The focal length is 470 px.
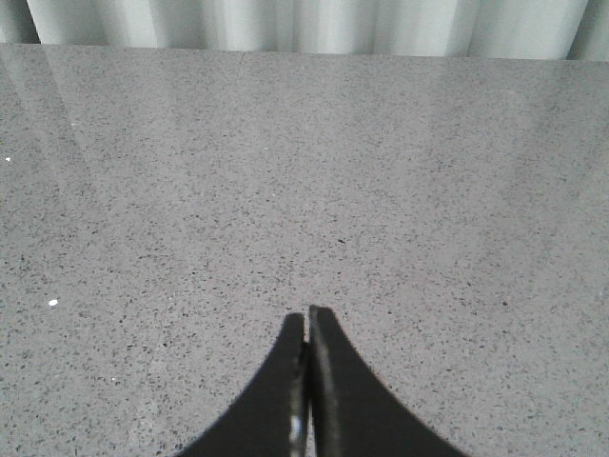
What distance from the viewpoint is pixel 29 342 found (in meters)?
0.302

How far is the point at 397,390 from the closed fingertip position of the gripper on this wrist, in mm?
189

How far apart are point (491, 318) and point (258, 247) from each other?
0.577 ft

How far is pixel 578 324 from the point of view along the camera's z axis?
12.61 inches

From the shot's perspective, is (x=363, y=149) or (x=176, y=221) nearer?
(x=176, y=221)

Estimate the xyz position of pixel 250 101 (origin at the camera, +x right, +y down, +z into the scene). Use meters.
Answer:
(-0.058, -0.133, 0.538)

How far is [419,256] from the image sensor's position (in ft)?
1.194

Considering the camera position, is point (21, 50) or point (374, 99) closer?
point (374, 99)

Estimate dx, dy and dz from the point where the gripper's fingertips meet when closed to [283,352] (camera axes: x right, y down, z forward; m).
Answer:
(-0.007, -0.006, -0.025)

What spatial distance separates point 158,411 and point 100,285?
0.111 m

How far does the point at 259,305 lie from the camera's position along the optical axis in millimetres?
326

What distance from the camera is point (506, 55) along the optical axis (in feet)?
2.149

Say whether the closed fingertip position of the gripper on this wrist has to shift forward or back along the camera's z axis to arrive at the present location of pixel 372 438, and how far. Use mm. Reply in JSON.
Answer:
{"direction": "back", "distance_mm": 52}

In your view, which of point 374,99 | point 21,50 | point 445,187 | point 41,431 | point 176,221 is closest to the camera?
point 41,431

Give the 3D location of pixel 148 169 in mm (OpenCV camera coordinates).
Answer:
(-142, -44, 438)

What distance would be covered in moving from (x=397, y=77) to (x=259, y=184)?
271 mm

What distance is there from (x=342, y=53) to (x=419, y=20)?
4.25 inches

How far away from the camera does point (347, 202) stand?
0.409m

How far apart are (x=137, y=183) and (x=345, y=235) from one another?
0.637 ft

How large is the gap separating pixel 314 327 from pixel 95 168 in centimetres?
39.4

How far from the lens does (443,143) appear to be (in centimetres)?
48.3

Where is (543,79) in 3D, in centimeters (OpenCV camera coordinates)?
(30.3, -17.3, 59.1)

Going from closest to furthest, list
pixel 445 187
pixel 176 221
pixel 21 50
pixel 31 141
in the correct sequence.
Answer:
pixel 176 221
pixel 445 187
pixel 31 141
pixel 21 50

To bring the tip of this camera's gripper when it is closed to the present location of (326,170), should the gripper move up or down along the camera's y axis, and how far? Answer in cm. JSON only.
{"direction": "up", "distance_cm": 7.6}

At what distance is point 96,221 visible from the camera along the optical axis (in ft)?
1.265

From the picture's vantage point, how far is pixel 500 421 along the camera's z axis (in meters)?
0.270

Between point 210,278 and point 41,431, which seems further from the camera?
point 210,278
